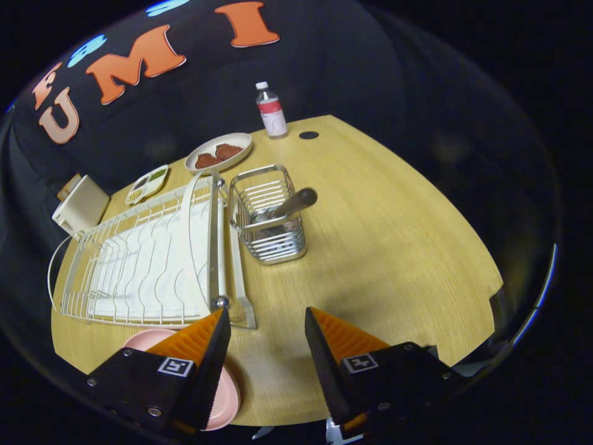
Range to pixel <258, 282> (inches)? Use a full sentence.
The camera is separated from pixel <258, 282> by 9.3 inches.
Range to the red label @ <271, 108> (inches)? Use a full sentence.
The camera is separated from the red label @ <271, 108> by 16.1 inches.
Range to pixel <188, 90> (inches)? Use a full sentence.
The camera is separated from pixel <188, 90> by 16.5 inches.
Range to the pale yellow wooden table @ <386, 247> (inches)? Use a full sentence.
The camera is separated from the pale yellow wooden table @ <386, 247> by 9.6 inches.
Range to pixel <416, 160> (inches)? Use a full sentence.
The camera is separated from pixel <416, 160> by 30.5 inches.
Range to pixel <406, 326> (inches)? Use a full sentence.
The camera is separated from pixel <406, 326> by 6.7 inches.
